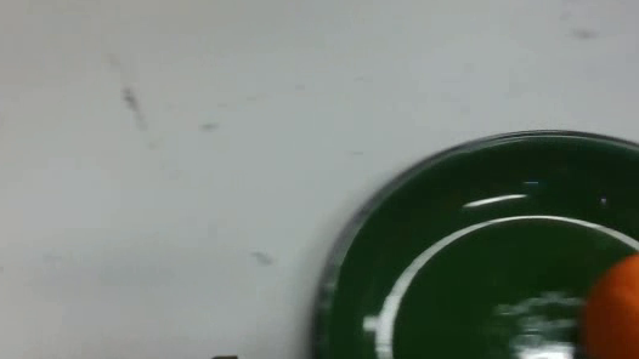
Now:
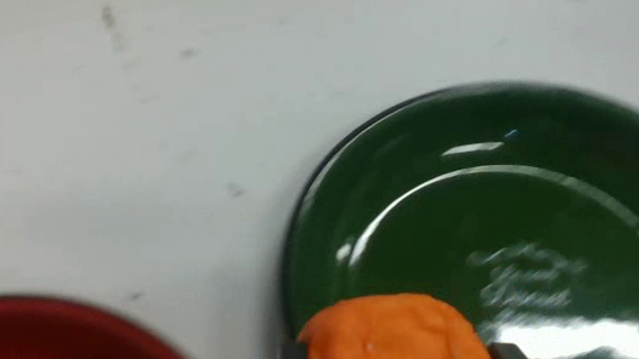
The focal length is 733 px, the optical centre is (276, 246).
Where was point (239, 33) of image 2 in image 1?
[255, 103]
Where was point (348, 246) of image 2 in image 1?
[377, 308]
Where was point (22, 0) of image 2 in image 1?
[45, 88]
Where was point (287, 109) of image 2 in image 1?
[306, 174]
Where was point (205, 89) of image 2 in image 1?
[226, 160]
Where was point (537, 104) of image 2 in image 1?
[554, 152]
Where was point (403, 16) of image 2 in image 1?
[413, 72]
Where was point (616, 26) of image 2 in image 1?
[626, 64]
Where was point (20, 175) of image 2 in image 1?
[53, 259]
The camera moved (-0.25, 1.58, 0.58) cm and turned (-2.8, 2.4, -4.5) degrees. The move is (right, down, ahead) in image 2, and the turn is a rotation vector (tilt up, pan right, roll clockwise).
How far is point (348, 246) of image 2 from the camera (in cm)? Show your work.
Match in image 1: (377, 308)
Lens distortion: small
With the camera's turn undone = (377, 308) rotated by (2.8, -2.4, 4.5) degrees = (342, 278)
Disparity in y = 278 - 246 = 32 px
Pixels from centre = 278 - 246 = 32 px
Depth = (focal length · move down - pixels from centre · move ahead) / disparity = (733 · 1.58 - 32 · 0.58) / 32 = (1158.14 - 18.56) / 32 = 1139.58 / 32 = 35.6 cm
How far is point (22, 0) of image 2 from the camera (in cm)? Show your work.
Match in image 1: (45, 88)
Lens distortion: small
With the camera's turn undone = (45, 88) rotated by (2.8, -2.4, 4.5) degrees = (23, 28)
Disparity in y = 28 - 0 = 28 px
Pixels from centre = 28 - 246 = -218 px
Depth = (focal length · move down - pixels from centre · move ahead) / disparity = (733 · 1.58 - (-218) · 0.58) / 28 = (1158.14 - (-126.44)) / 28 = 1284.58 / 28 = 45.9 cm
